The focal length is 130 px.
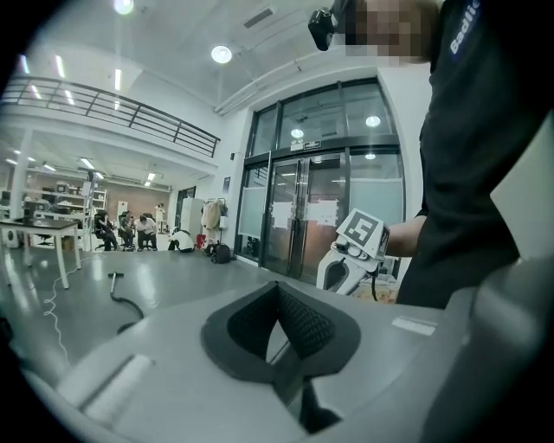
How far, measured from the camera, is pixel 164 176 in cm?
398.3

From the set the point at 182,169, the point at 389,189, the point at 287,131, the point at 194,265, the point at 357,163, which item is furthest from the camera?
the point at 182,169

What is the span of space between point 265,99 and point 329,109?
1876 mm

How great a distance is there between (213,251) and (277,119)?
381.3 centimetres

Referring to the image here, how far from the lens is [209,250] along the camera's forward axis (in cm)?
315.0

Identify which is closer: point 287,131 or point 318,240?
point 318,240

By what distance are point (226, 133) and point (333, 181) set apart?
3764 millimetres

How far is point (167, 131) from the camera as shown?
8.319 feet

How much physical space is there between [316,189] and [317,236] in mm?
870

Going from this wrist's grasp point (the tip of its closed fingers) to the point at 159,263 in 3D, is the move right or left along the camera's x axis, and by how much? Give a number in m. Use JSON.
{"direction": "left", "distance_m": 2.367}

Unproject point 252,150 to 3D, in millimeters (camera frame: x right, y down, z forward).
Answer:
(-684, -1988, 3519)

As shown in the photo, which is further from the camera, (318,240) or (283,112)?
(283,112)

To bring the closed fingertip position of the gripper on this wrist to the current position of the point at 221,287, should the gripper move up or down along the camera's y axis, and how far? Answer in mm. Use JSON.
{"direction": "down", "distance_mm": 1009}

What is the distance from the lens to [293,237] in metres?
2.565

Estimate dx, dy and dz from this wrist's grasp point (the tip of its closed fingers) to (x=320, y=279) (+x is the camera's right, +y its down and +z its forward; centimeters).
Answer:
(8.7, 7.6, 14.5)

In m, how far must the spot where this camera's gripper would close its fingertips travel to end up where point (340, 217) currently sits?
2.257

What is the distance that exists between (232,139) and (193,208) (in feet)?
8.165

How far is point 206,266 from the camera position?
2.535 metres

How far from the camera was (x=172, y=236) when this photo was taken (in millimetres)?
3006

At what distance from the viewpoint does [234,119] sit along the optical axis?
11.722 feet

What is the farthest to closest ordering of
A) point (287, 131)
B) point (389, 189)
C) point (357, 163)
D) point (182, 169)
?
point (182, 169) → point (287, 131) → point (357, 163) → point (389, 189)

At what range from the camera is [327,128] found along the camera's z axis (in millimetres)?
2367

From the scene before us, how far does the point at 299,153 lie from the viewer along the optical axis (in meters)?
2.525

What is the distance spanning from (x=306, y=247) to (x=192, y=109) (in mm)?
5095

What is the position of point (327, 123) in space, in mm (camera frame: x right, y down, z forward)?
(1132, -2104, 2374)

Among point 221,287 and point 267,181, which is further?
point 267,181

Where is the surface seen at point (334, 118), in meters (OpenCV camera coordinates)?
(1.272, -2.180, 2.285)
